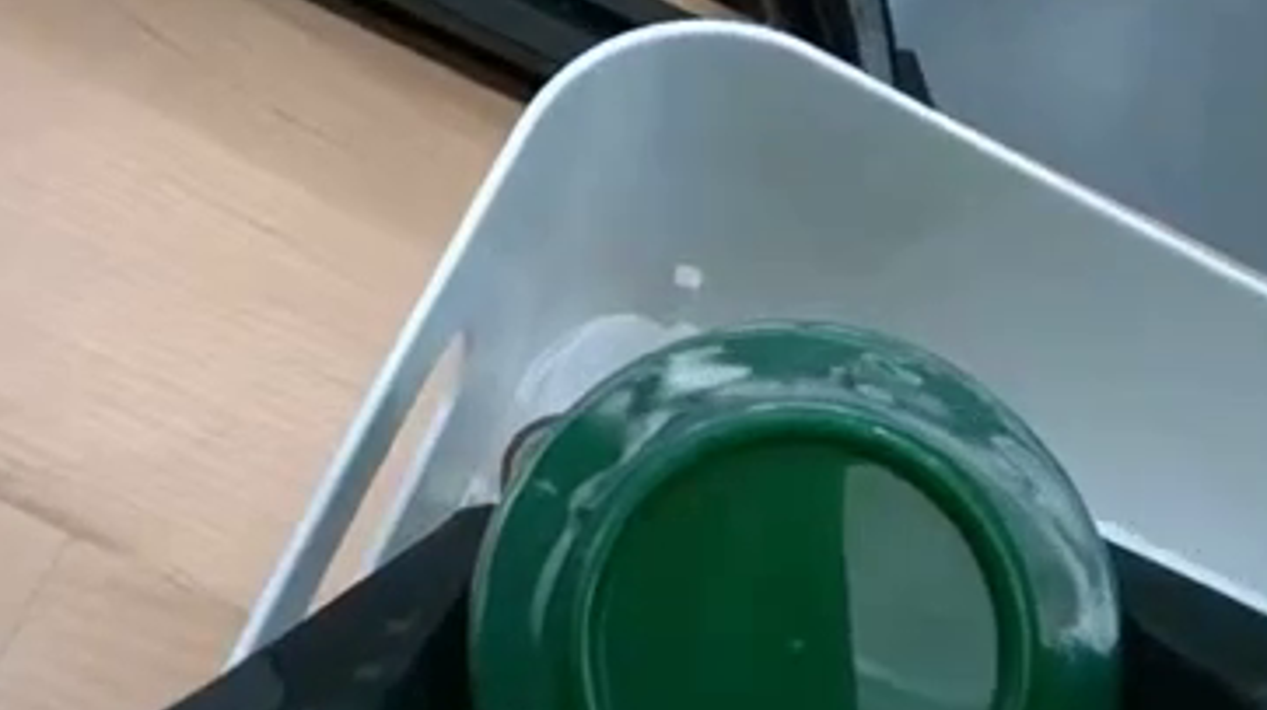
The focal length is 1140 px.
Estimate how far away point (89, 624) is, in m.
0.175
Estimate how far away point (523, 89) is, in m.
0.206
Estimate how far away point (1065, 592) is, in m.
0.076
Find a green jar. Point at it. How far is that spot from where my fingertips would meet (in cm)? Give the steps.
Where the fingertips would meet: at (747, 554), depth ≈ 10.9 cm
Green jar: at (789, 655), depth ≈ 7.5 cm
Forward = object depth − fingertip depth = 7.5 − 10.9 = -3.4 cm
Right of the fingertips ≈ 0.0 cm
Down from the fingertips ≈ 0.1 cm
Straight-line distance = √(forward² + right² + down²) = √((-3.4)² + 0.0² + 0.1²) = 3.4 cm
